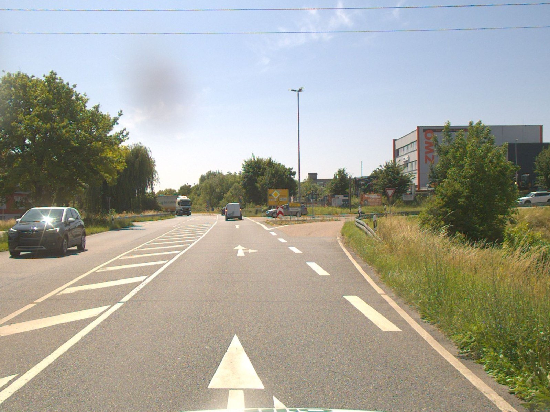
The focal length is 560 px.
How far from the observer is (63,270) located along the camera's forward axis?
44.0 ft

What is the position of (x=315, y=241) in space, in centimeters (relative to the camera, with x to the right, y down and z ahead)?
(171, 145, 2396)

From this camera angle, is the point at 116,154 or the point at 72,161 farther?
the point at 116,154

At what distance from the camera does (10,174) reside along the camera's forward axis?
3864 centimetres

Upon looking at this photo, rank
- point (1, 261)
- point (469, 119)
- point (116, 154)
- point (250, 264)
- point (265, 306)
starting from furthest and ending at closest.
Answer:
point (116, 154) > point (469, 119) > point (1, 261) > point (250, 264) > point (265, 306)

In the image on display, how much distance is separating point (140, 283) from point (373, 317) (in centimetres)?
538

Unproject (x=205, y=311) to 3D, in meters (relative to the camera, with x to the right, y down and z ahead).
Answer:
(-1.05, 1.50, 8.27)

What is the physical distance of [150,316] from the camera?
7.82 m

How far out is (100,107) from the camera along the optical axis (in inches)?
1775

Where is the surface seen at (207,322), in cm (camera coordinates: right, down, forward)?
(-91, 150, 744)

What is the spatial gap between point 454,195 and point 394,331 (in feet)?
125

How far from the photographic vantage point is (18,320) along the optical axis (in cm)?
741

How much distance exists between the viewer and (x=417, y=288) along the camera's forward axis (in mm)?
8044

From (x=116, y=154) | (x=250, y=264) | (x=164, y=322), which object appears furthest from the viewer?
(x=116, y=154)

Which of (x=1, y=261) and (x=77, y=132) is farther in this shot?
(x=77, y=132)

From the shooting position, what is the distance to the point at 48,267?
560 inches

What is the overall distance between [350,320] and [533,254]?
5.36 meters

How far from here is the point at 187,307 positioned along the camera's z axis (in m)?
8.51

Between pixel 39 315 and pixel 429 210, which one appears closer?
pixel 39 315

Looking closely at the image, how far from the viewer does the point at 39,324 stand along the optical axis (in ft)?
23.5

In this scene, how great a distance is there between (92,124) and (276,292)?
41.1m

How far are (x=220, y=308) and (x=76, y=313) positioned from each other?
6.93 ft

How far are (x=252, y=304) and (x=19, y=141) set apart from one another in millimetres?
36364
